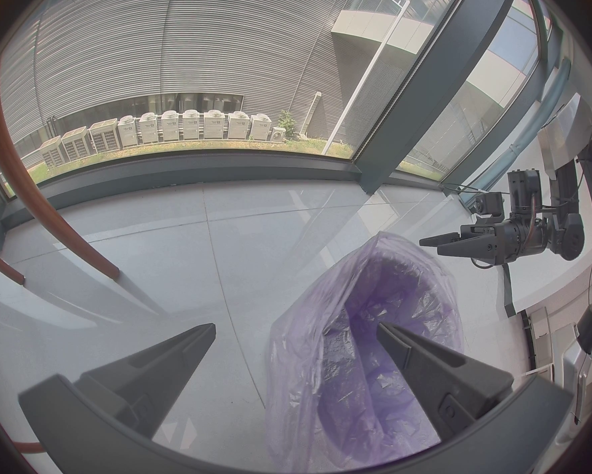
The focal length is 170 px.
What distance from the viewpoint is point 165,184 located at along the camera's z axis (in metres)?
0.389

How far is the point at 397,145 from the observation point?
0.551 metres

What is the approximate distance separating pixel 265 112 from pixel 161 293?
523 mm

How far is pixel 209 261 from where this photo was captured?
0.341m

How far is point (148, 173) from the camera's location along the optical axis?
34.3cm

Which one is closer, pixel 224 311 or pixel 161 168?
pixel 224 311

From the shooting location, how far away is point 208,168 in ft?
1.389

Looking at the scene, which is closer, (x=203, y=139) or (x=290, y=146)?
(x=203, y=139)

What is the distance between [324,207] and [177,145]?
0.488 m

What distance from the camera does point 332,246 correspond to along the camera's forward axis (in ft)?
1.596

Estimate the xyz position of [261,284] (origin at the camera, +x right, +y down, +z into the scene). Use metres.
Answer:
(-0.073, 0.100, 0.358)

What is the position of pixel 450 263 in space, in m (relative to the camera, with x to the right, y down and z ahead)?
(0.816, 0.137, 0.728)

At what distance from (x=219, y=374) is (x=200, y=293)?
0.507 ft

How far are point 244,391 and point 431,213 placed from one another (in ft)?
4.214

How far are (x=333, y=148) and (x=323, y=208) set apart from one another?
11.04 inches

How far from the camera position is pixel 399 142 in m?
0.538

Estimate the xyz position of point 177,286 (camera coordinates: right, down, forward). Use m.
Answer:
(-0.230, 0.095, 0.290)

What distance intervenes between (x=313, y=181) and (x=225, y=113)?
14.56 inches

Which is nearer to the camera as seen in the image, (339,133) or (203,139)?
(203,139)

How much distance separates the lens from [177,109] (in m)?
0.324

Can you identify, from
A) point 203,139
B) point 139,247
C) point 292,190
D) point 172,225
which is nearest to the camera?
point 139,247

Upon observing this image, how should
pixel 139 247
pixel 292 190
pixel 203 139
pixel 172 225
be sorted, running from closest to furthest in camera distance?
pixel 139 247 < pixel 172 225 < pixel 203 139 < pixel 292 190

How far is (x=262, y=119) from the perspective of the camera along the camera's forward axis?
0.450m
